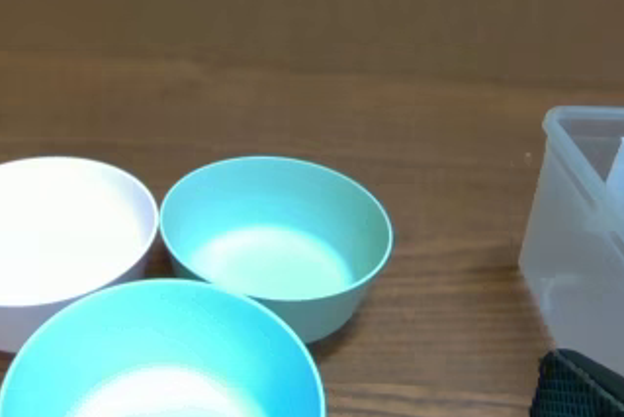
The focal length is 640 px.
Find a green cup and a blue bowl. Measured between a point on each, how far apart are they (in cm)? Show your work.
Green cup: at (276, 230), depth ≈ 38.6 cm
Blue bowl: at (159, 402), depth ≈ 27.8 cm
Gap in the image plane ≈ 8.6 cm
Depth gap = 38.6 - 27.8 = 10.8 cm
Total distance = √(gap in the image plane² + depth gap²) = √(8.6² + 10.8²) = 13.8 cm
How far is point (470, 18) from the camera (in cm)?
58.4
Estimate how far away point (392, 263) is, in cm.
37.6
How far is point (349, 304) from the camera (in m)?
0.303
